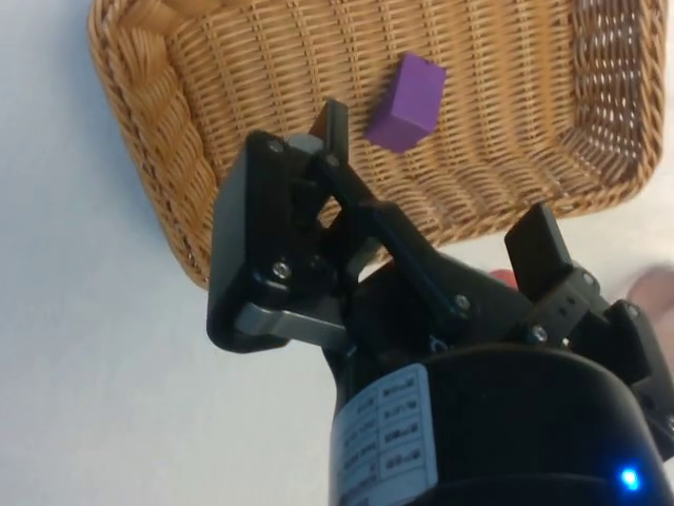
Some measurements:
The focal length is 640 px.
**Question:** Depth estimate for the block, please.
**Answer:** roughly 39.1 centimeters

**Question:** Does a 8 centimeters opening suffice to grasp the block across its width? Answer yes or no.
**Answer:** yes

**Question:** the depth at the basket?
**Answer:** roughly 35.5 centimeters

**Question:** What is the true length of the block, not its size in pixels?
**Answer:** roughly 6.0 centimeters

